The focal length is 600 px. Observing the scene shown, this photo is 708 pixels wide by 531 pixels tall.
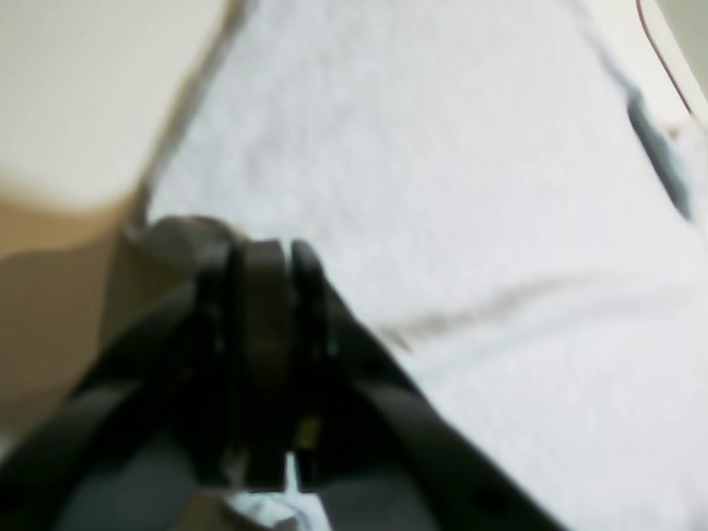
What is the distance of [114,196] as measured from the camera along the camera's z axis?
0.166 m

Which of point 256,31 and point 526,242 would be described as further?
point 526,242

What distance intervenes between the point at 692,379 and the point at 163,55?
420mm

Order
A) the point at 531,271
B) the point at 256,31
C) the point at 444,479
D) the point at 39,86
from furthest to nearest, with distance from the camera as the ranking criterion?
the point at 531,271
the point at 256,31
the point at 39,86
the point at 444,479

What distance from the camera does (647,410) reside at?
1.280 feet

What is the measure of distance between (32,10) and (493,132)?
235mm

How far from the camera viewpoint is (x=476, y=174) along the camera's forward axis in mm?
311

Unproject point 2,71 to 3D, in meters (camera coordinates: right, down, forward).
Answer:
(-0.094, -0.053, 0.150)

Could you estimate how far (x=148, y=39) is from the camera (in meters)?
0.187

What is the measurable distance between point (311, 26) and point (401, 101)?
0.055 m

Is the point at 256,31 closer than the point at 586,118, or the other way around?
the point at 256,31

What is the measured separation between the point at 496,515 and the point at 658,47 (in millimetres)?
594

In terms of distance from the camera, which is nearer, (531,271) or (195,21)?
(195,21)

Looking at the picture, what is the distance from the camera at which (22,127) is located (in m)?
0.151

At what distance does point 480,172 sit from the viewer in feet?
1.029

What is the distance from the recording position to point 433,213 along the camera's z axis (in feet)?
0.909

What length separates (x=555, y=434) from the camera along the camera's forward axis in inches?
12.16

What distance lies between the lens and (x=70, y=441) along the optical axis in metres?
0.065

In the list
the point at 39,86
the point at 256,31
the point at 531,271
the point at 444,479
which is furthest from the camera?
the point at 531,271

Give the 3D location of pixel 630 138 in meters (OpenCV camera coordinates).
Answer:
(0.193, -0.089, 0.470)

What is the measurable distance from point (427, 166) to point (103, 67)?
0.154m

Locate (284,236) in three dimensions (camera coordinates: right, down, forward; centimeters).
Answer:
(-2.5, -1.0, 20.9)

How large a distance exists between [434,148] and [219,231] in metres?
0.135
